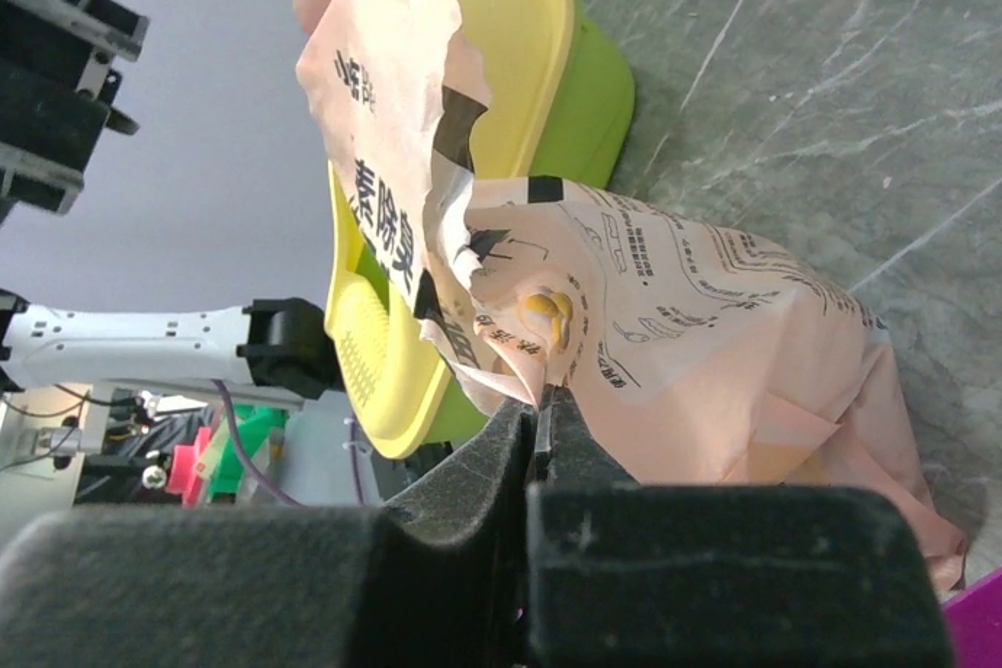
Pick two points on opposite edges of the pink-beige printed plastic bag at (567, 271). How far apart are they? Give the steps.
Real span ~ 31.9 cm
Edge pixels: (302, 56), (952, 583)
Apparent span = sqrt((952 - 302)**2 + (583 - 56)**2) = 837 px
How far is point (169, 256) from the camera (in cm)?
83.0
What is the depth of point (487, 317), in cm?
15.7
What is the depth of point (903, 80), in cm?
28.3
